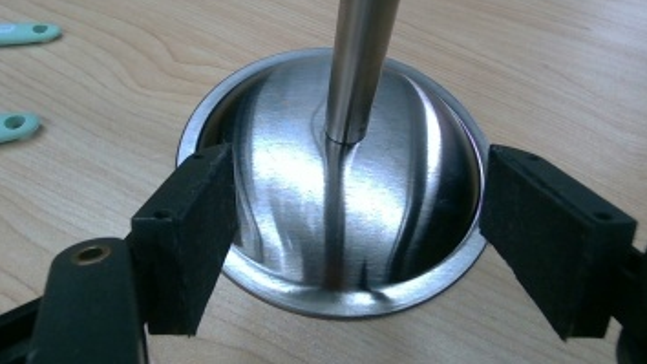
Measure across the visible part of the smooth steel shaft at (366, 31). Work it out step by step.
Real span ≈ 1.7 cm
Edge pixels: (337, 26), (389, 36)
Apparent span = sqrt((389 - 337)^2 + (36 - 26)^2) = 53 px
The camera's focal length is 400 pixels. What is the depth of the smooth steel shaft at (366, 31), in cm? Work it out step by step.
Depth = focal length * real span / apparent span = 400 * 1.7 / 53 = 12.8 cm
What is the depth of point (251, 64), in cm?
21.4
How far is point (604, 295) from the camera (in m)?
0.069
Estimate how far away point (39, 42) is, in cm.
21.7
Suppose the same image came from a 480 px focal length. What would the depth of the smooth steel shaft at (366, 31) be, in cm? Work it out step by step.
Depth = focal length * real span / apparent span = 480 * 1.7 / 53 = 15.4 cm
